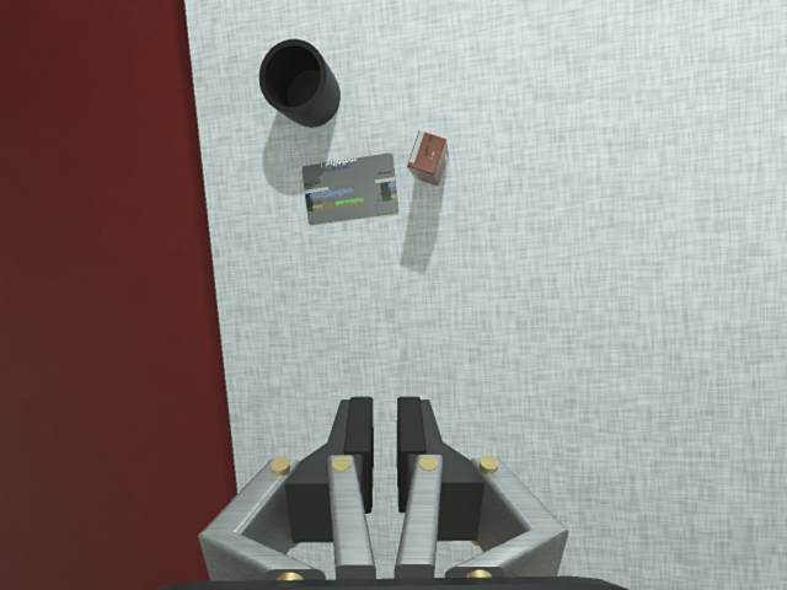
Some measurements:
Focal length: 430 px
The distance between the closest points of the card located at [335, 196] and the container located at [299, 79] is 3.3 cm.
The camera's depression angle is 79°.
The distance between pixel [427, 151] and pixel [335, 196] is 10.7 cm.
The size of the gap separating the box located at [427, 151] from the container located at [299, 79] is 8.6 cm.
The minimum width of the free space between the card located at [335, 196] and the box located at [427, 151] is 1.7 cm.
